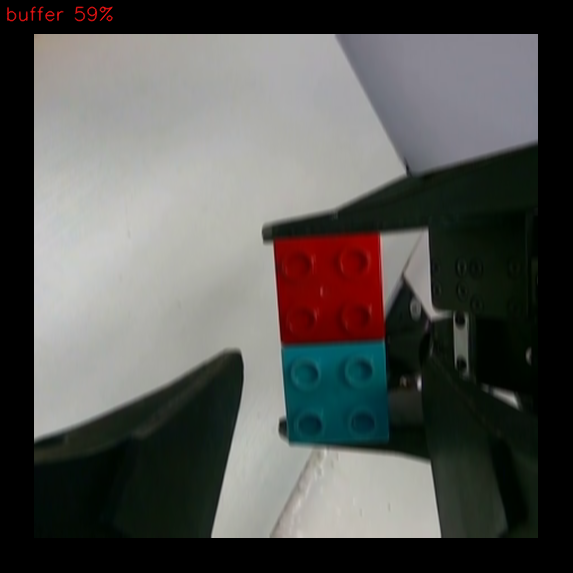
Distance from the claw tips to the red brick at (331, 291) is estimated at one inch.
